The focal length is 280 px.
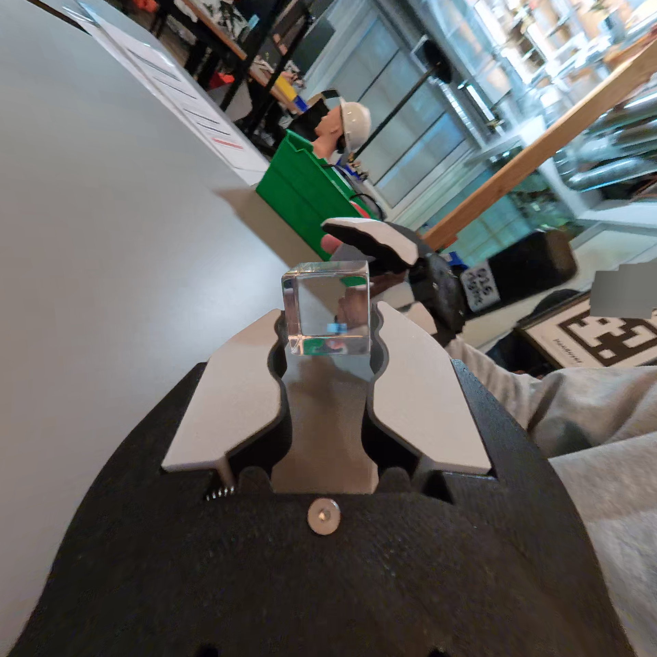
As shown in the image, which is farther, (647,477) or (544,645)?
(647,477)

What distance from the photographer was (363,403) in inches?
11.78

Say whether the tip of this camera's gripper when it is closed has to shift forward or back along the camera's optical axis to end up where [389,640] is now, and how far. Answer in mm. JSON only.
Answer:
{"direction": "back", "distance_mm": 107}

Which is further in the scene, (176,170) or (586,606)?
(176,170)

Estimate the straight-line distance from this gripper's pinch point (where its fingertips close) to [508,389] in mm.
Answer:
377

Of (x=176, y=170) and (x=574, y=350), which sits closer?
(x=176, y=170)

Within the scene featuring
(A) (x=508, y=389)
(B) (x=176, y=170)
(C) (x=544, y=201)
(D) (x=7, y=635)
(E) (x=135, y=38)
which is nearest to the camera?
(D) (x=7, y=635)

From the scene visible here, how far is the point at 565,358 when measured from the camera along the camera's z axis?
717 millimetres

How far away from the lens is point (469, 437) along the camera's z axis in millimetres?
68

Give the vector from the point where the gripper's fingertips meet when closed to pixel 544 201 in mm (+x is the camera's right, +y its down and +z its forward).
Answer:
(3709, -2181, 4592)

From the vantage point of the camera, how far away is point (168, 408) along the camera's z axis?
76 mm

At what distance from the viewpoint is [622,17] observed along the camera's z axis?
6.198 feet

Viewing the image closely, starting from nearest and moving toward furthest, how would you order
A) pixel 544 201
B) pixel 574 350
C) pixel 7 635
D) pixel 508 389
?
pixel 7 635 < pixel 508 389 < pixel 574 350 < pixel 544 201

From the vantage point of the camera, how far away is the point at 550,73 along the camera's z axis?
294.6 cm

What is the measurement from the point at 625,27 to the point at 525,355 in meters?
2.74

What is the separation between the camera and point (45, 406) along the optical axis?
0.11 metres

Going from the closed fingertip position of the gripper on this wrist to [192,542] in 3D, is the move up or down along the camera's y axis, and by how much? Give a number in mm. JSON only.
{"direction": "down", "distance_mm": 46}

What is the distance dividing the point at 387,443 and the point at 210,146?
519 mm

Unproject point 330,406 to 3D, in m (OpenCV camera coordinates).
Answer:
(0.002, 0.072, 0.254)

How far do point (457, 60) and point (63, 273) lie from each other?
590.3cm

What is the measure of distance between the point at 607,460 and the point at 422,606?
0.34 meters

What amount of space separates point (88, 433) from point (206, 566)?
112 mm

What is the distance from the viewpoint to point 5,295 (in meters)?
0.13

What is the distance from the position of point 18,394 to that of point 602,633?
0.587ft

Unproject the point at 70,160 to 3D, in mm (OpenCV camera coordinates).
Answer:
(-191, -124, 204)

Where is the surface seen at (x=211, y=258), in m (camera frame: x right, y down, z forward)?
(-0.109, -0.066, 0.259)

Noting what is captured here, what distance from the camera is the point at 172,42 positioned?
3755 millimetres
